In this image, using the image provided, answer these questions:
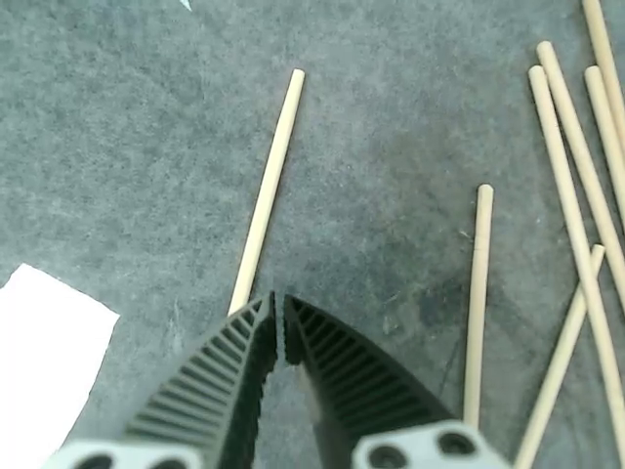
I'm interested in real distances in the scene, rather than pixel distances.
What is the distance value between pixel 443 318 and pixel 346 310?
4.0cm

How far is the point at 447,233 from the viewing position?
0.17 meters

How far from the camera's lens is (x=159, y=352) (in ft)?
0.51

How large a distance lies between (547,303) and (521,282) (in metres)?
0.01

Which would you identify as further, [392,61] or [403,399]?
[392,61]

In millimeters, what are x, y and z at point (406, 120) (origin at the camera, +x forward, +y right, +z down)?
(172, 37, -45)

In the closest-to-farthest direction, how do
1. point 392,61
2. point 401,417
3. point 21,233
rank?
point 401,417 < point 21,233 < point 392,61

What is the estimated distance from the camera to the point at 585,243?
184 millimetres

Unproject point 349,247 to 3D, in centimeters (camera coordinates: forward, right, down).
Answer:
(16.8, 1.4, 0.5)

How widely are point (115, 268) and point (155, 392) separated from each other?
74 millimetres

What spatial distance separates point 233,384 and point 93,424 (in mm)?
87

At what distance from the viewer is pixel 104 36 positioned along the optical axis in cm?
15.2

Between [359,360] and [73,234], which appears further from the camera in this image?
[73,234]

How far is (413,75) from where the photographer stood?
17.3 cm

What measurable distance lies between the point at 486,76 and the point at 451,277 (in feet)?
0.27

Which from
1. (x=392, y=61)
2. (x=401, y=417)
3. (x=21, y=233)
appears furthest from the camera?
(x=392, y=61)

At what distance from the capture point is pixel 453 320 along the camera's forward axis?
17.5 cm

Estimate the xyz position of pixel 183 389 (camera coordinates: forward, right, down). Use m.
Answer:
(0.091, -0.026, 0.032)

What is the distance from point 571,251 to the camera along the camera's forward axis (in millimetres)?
186

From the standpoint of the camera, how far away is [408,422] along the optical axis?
8.1 cm

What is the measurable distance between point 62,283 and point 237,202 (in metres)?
0.06

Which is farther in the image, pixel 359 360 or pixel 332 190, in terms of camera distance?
pixel 332 190

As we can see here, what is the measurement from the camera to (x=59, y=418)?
0.483 ft
